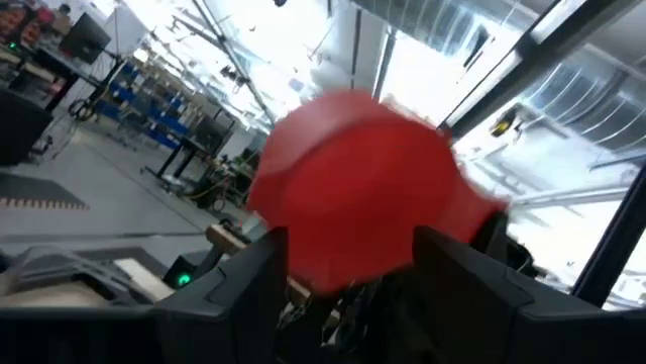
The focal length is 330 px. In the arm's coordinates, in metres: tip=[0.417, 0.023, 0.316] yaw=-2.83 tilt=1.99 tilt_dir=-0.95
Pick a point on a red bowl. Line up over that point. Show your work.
Red bowl: pixel (352, 182)
Spot straight below the gripper: (355, 241)
Error right in the picture ~ -0.012 m
Error up in the picture ~ 0.006 m
Picture right, in the arm's axes = (cos(yaw), sin(yaw)) = (cos(-2.83), sin(-2.83)) = (-0.952, -0.307)
Picture up, in the arm's axes = (-sin(yaw), cos(yaw)) = (0.307, -0.952)
Move = error right * picture right + error up * picture up = -0.012 * (-0.952, -0.307) + 0.006 * (0.307, -0.952) = (0.013, -0.002) m
Goal = tip + move = (0.417, 0.023) + (0.013, -0.002) = (0.430, 0.021) m
Length of the move = sqrt(0.013**2 + (-0.002)**2) = 0.013 m
Already lined up (within 0.02 m)? 0.013 < 0.02, so yes
